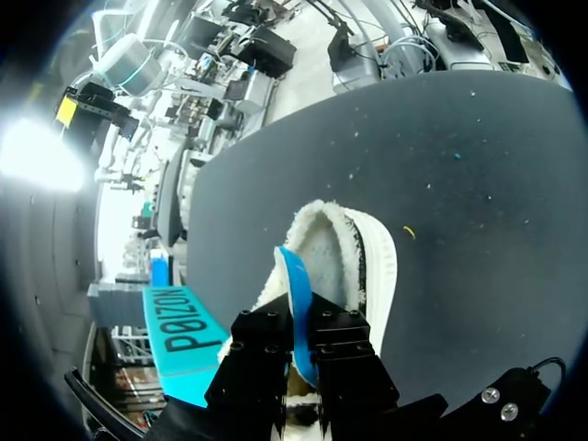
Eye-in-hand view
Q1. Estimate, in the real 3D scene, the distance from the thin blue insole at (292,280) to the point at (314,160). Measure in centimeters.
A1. 14.2 centimeters

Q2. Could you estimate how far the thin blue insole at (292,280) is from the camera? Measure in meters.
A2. 0.103 meters

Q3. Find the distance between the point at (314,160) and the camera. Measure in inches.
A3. 7.9 inches

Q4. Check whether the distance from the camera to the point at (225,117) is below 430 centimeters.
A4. Yep

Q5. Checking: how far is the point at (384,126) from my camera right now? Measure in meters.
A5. 0.146 meters

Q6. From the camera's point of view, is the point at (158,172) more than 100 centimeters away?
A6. Yep

